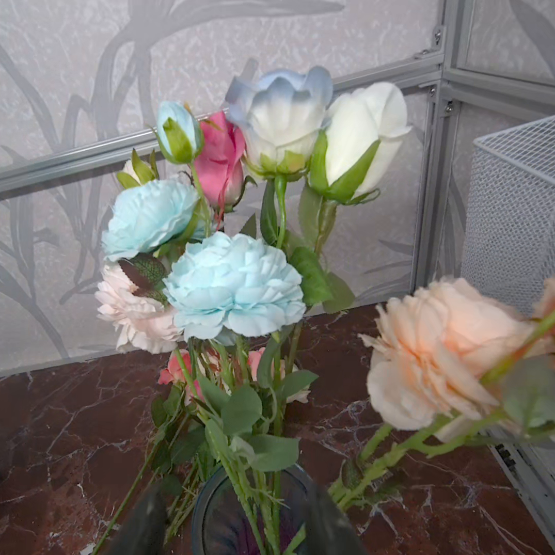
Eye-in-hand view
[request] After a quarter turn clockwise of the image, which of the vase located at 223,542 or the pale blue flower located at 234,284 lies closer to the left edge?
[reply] the vase
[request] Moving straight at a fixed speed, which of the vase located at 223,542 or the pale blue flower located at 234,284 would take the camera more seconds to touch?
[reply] the vase
